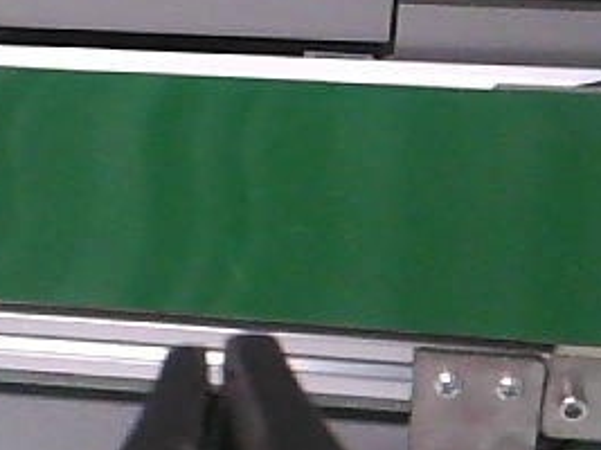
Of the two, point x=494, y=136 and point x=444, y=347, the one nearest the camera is point x=444, y=347.
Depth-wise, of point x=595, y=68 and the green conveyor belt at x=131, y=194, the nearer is the green conveyor belt at x=131, y=194.
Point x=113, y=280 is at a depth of 31.7 centimetres.
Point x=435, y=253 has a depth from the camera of 33.4 centimetres.
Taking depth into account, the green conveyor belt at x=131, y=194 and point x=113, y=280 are 4.6 centimetres apart.
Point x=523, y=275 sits 32.6 centimetres from the camera.
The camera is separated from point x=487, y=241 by 34.0 centimetres.
